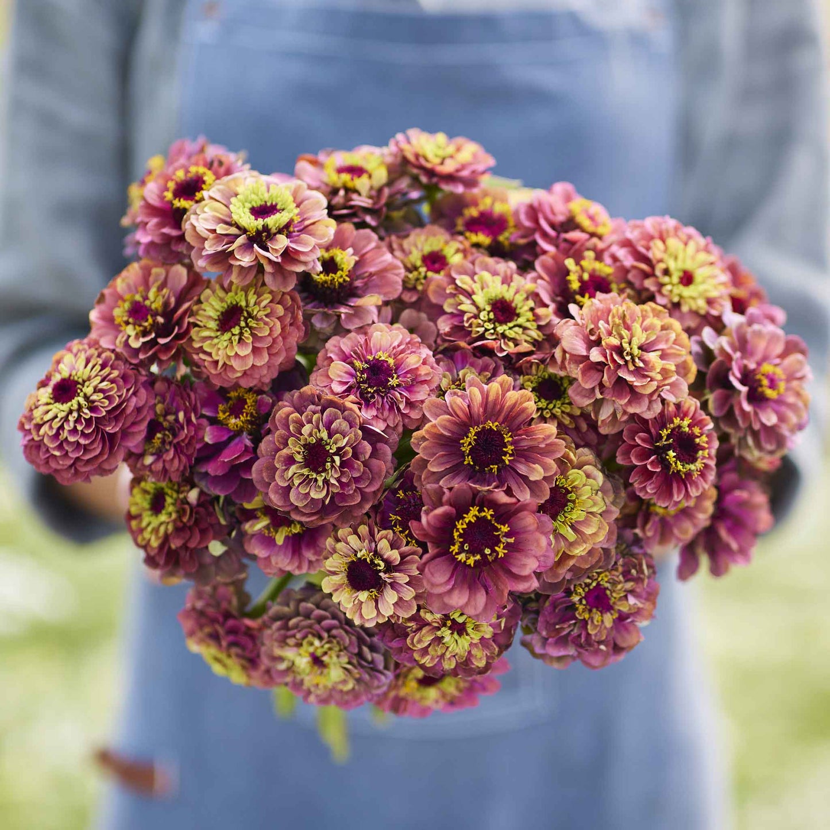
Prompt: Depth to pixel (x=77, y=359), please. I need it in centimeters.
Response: 54.6 cm.

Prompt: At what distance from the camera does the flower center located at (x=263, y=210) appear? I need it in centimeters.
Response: 53.5 cm.

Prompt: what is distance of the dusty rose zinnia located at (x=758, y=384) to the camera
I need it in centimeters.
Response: 56.8 cm.

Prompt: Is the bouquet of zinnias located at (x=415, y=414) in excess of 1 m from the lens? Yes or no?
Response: No.

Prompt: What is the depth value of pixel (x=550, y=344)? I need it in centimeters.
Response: 54.7 cm.

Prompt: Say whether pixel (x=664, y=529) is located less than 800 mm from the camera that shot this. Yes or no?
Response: Yes.

